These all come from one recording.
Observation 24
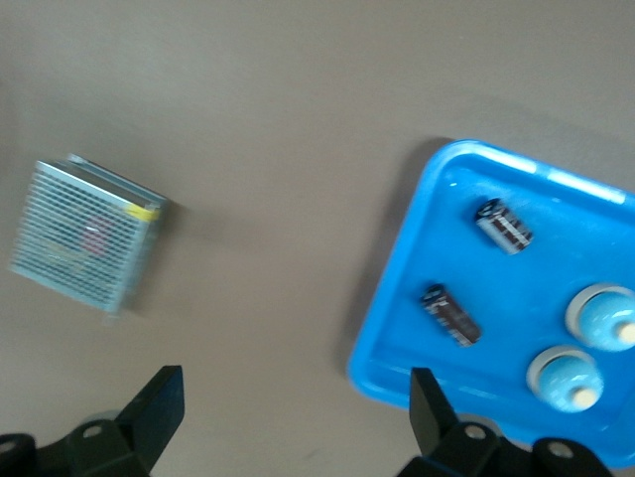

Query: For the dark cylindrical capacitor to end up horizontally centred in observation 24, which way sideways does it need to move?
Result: Left.
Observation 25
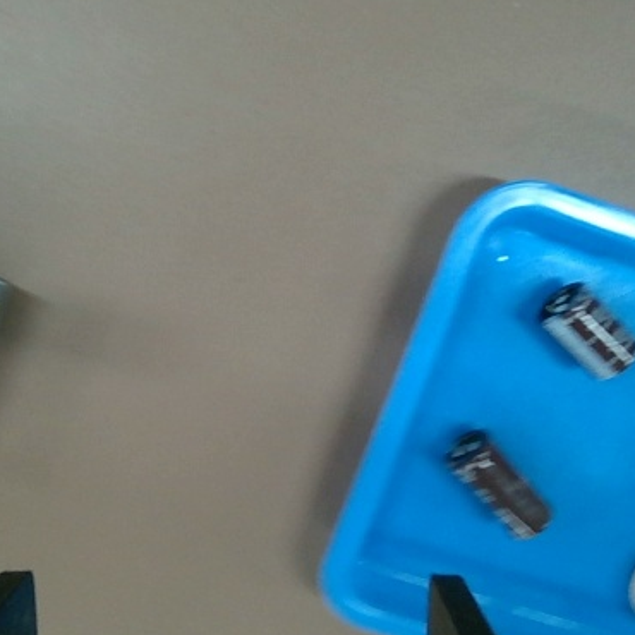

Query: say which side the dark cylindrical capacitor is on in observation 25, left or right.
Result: Right.
